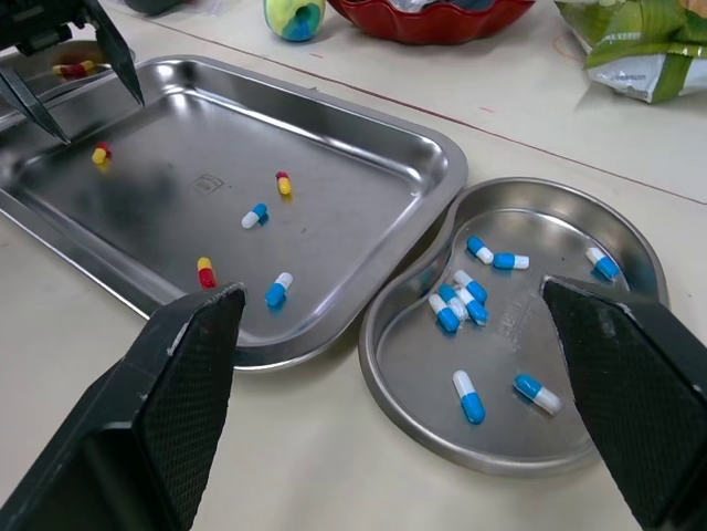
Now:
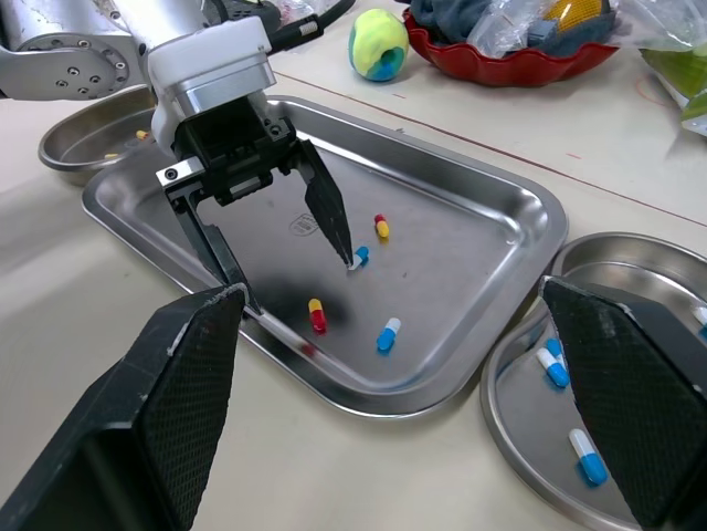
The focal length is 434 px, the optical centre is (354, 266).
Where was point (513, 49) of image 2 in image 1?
[427, 2]
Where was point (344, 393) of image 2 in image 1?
hidden
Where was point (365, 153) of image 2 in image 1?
[274, 112]
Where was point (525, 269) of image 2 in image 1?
[420, 217]
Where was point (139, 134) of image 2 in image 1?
hidden
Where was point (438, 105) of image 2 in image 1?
[355, 64]
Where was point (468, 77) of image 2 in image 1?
[388, 36]
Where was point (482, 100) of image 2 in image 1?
[401, 58]
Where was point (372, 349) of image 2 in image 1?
[262, 304]
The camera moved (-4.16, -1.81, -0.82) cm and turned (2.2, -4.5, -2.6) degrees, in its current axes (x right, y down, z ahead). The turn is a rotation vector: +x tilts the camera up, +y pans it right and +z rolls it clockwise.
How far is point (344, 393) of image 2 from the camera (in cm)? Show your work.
Match in image 1: hidden, so can't triangulate
Depth by eye ≈ 19.6 cm
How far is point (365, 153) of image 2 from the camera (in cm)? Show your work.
Match in image 1: (274, 112)
Lens distortion: small
Corrected for the turn = (274, 112) rotated by (-2.2, 4.5, 2.6) degrees = (316, 129)
Parallax in x = 316 - 365 = -49 px
Pixels from centre = 316 - 354 = -38 px
Depth = (focal length · move right - pixels from centre · move ahead) / parallax = (434 · (-4.16) - (-38) · (-0.82)) / (-49) = (-1805.44 - 31.16) / (-49) = -1836.6 / (-49) = 37.5 cm
